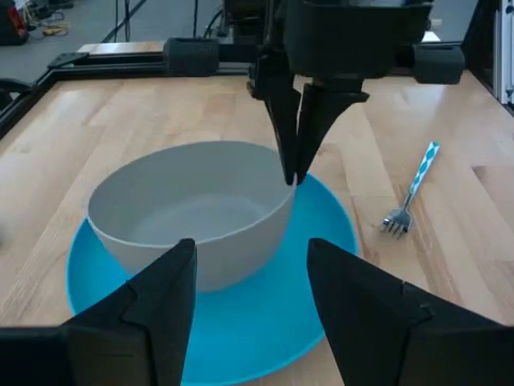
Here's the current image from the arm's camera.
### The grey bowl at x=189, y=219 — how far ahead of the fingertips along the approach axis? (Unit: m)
0.211

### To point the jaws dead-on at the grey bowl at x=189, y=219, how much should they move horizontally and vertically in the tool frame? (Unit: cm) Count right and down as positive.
(-4.4, 8.0)

